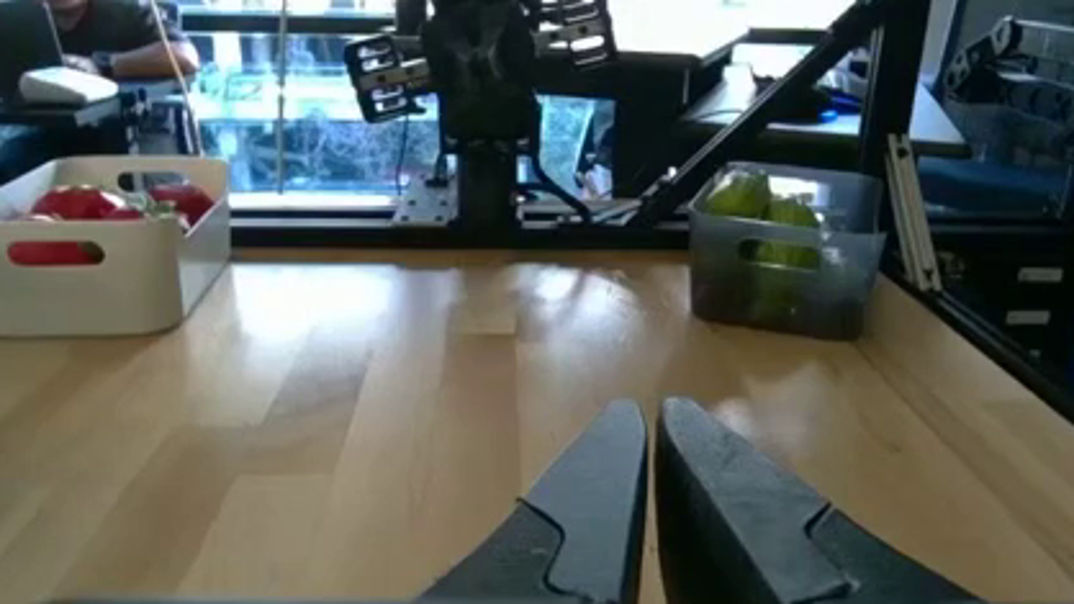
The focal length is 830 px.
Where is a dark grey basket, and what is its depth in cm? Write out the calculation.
Pixel: (808, 302)
Endpoints: (691, 240), (880, 260)
Span in the image = √((880 - 691)² + (260 - 240)²) = 190 px
Actual span ≈ 13.2 cm
Depth = focal length × actual span / span in the image = 830 × 13.2 / 190 = 57.7 cm
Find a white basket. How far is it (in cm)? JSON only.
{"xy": [127, 294], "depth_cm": 55.6}
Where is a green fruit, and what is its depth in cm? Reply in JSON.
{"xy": [738, 199], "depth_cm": 65.8}
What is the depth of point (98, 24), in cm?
250.6
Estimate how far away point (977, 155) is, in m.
0.981
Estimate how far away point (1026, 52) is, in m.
0.728
